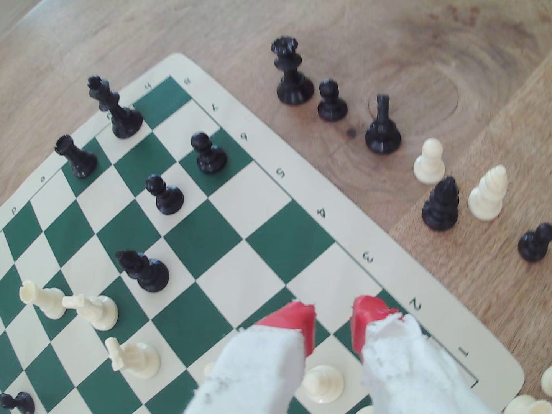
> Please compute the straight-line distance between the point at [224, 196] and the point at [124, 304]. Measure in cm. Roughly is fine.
Around 9 cm.
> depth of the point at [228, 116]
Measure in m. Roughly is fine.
It's about 0.30 m away.
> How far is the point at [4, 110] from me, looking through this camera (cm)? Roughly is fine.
Somewhere near 36 cm.
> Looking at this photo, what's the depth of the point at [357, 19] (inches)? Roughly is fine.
Roughly 13 in.
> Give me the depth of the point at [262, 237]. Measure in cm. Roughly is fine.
I'd say 26 cm.
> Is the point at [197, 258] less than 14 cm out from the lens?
No.
